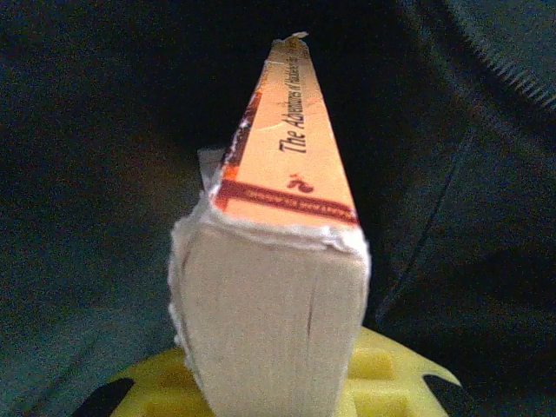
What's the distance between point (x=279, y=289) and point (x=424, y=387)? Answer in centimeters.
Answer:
Just about 4.1 cm.
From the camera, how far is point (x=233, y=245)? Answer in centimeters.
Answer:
Looks like 4.9 cm.
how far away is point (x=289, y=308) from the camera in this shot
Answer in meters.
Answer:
0.053 m from the camera.
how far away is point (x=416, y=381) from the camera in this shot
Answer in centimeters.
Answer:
Point (x=416, y=381) sits about 7.0 cm away.
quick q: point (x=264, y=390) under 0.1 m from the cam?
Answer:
Yes
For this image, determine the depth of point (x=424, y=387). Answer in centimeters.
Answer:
That's 6.8 cm.
